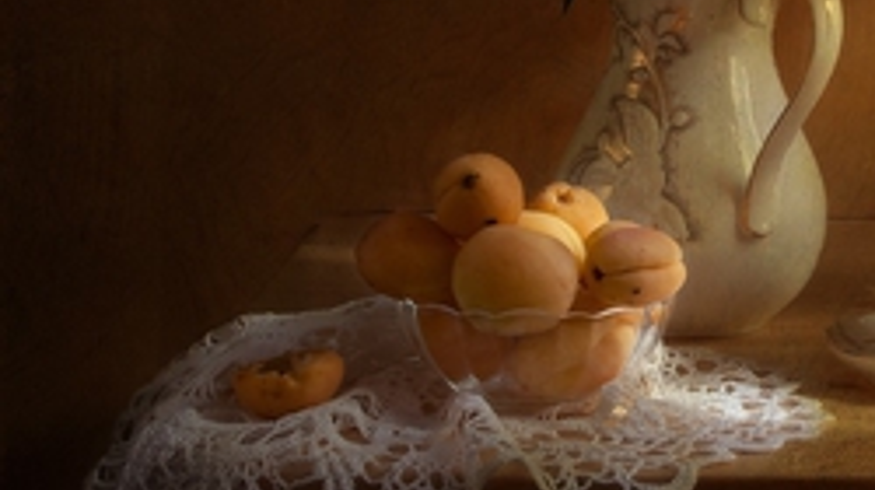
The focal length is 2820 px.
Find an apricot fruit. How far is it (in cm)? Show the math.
Position in the image: (516, 278)
Endpoints: (453, 274), (579, 285)
Size in the image = √((579 − 453)² + (285 − 274)²) = 126 px
Actual size ≈ 5.8 cm
Depth = focal length × actual size ÷ size in the image = 2820 × 5.8 ÷ 126 = 129.8 cm
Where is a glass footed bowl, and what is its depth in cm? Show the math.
Position in the image: (537, 351)
Endpoints: (425, 355), (656, 348)
Size in the image = √((656 − 425)² + (355 − 348)²) = 231 px
Actual size ≈ 10.7 cm
Depth = focal length × actual size ÷ size in the image = 2820 × 10.7 ÷ 231 = 130.6 cm
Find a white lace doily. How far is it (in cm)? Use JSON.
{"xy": [369, 474], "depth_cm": 123.9}
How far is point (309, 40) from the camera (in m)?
1.772
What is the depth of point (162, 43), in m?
1.766
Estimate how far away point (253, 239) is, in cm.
179.2
